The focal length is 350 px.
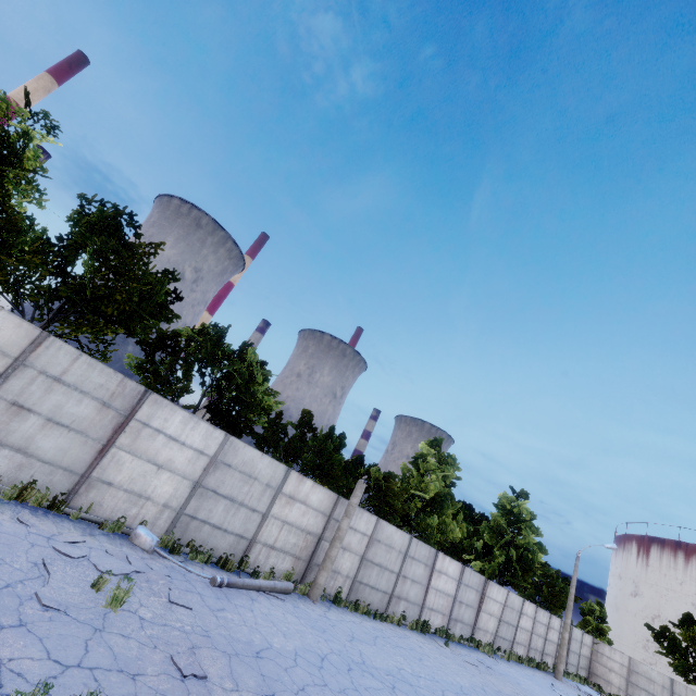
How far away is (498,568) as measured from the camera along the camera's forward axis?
97.7 ft

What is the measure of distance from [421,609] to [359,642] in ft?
30.1

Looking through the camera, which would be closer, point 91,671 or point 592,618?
point 91,671

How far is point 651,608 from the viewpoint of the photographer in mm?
77625

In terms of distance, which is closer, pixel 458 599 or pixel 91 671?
pixel 91 671

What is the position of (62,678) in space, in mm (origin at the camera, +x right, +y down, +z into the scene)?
(-3608, 4172, 4398)

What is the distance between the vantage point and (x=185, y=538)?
1146cm

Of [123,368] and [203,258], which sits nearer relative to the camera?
[123,368]

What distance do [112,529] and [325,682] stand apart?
6.74m

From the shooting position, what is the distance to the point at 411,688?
9.80m

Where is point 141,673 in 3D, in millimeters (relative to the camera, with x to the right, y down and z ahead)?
(-3056, 4830, 5160)

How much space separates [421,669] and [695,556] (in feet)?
338

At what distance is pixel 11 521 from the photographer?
7.49 metres

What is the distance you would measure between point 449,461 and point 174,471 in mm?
18471

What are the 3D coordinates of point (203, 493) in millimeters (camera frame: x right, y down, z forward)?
(-4917, 4954, 11875)

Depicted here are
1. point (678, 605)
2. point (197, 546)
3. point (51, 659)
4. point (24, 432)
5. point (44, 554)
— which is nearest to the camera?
point (51, 659)

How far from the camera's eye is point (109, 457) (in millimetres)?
10234

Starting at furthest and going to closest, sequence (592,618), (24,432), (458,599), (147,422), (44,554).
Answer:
1. (592,618)
2. (458,599)
3. (147,422)
4. (24,432)
5. (44,554)

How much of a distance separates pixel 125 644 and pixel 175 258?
79.3 metres

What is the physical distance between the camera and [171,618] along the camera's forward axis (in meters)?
7.02

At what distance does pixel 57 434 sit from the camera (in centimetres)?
953

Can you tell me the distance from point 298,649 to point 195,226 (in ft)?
270

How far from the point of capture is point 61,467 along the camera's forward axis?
31.4ft
